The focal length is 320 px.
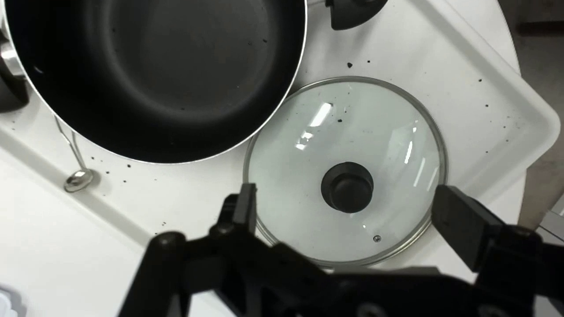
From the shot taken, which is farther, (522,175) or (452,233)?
(522,175)

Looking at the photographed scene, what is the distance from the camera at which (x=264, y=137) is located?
0.40 m

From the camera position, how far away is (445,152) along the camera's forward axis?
0.40 meters

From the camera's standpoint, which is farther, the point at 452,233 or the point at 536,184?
the point at 536,184

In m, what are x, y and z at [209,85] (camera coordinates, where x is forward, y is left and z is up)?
(0.385, 0.087, 0.088)

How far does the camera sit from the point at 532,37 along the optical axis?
3.612 ft

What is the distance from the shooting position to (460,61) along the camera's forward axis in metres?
0.37

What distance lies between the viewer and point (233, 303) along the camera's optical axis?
0.363 ft

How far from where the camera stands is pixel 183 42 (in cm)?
37.2

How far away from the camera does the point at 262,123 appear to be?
0.999ft

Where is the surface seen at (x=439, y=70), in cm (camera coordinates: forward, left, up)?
(37.5, -18.2, 10.3)

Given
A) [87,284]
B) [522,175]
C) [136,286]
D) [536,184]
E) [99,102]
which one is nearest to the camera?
[136,286]

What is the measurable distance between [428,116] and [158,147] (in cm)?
31.2

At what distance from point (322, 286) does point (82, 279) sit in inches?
19.74

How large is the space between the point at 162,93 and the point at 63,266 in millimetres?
292

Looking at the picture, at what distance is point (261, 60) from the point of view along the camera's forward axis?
1.227 feet

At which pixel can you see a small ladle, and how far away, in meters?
(79, 180), 0.412 meters

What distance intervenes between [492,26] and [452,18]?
5.4 centimetres
